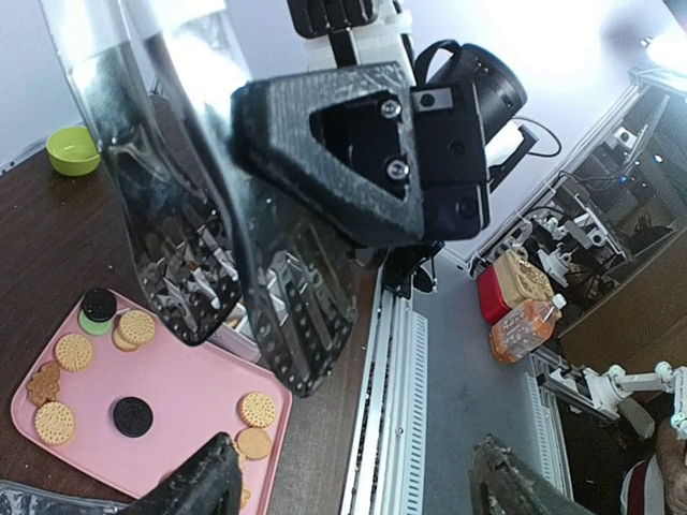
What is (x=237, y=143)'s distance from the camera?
0.07 m

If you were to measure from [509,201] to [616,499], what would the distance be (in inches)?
34.96

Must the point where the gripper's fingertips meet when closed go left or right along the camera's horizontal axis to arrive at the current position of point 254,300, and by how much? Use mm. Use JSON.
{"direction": "left", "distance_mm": 23}

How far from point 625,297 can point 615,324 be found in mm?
241

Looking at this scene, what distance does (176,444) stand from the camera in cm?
33.9

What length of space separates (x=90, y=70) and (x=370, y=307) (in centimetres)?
63.0

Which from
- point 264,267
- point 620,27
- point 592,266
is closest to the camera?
point 264,267

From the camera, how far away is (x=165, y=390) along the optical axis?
0.37 metres

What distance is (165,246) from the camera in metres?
0.11

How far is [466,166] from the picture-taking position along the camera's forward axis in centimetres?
12.2

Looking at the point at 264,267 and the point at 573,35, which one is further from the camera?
the point at 573,35

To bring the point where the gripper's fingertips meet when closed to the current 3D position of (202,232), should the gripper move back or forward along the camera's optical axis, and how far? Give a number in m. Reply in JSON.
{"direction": "forward", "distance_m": 0.022}

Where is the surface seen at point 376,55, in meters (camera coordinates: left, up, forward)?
(-0.009, 0.086, 0.128)

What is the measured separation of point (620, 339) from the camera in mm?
2251

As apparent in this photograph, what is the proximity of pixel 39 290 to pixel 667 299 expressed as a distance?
3.18m

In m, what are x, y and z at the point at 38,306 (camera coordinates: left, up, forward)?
(0.395, -0.047, 0.333)

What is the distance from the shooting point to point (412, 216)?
115 mm

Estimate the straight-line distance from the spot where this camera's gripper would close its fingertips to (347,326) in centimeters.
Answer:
4.4

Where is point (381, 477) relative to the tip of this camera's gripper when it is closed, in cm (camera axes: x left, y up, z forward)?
(-3.8, -23.9, 35.3)

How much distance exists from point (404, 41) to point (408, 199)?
0.08m

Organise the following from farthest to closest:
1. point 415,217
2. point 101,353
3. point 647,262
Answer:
point 647,262
point 101,353
point 415,217

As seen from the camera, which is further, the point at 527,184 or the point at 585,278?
the point at 585,278

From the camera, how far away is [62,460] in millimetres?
253

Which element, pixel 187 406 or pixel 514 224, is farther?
pixel 514 224

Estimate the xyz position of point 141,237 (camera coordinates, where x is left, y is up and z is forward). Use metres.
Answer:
(0.068, 0.010, 0.102)

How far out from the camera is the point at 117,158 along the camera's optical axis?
84 millimetres

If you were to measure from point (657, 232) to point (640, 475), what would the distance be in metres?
2.85
